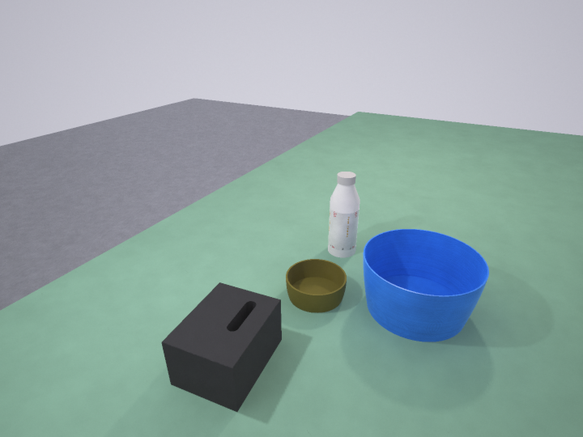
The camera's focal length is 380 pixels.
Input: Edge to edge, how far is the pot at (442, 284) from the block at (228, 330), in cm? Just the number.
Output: 12
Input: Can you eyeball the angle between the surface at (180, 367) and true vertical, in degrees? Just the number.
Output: 0
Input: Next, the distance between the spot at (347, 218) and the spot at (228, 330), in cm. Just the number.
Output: 29
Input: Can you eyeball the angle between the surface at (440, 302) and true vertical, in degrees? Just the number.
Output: 4
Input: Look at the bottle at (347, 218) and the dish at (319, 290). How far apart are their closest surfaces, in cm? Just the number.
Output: 7
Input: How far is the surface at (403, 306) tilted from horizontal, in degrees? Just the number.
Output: 83
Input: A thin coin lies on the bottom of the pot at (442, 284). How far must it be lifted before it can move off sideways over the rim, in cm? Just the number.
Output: 8
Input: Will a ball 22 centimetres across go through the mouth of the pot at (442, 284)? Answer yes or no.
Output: no
